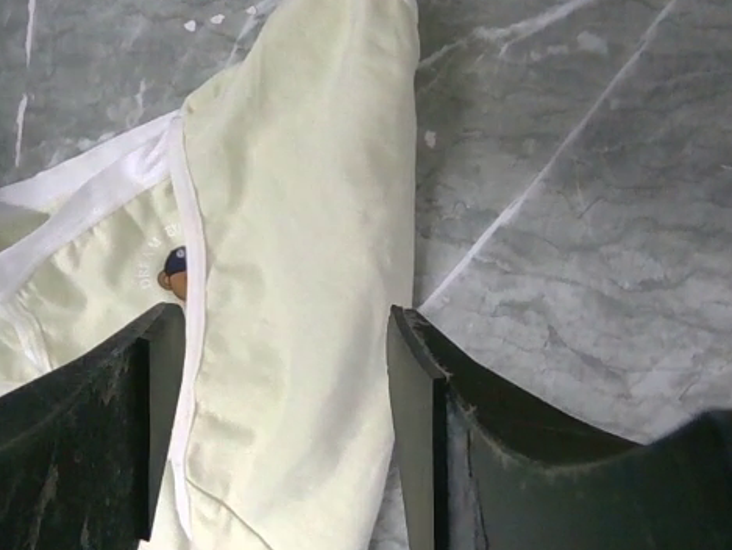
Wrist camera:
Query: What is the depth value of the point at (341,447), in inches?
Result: 9.6 inches
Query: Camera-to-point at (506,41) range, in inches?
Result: 8.0 inches
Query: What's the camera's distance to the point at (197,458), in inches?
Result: 10.4 inches
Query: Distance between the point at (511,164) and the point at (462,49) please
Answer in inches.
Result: 1.5 inches
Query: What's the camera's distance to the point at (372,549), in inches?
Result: 10.7 inches
